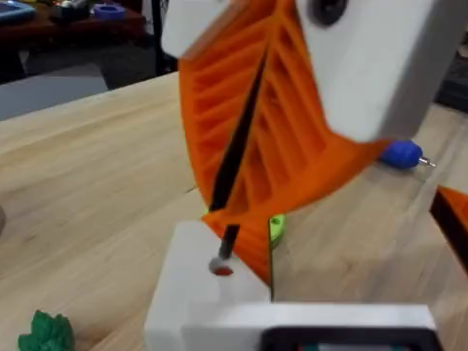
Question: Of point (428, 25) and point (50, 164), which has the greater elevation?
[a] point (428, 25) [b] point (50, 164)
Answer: [a] point (428, 25)

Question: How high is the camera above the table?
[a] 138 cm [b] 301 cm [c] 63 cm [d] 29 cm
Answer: [d] 29 cm

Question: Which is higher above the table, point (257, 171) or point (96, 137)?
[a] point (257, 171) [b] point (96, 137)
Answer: [a] point (257, 171)

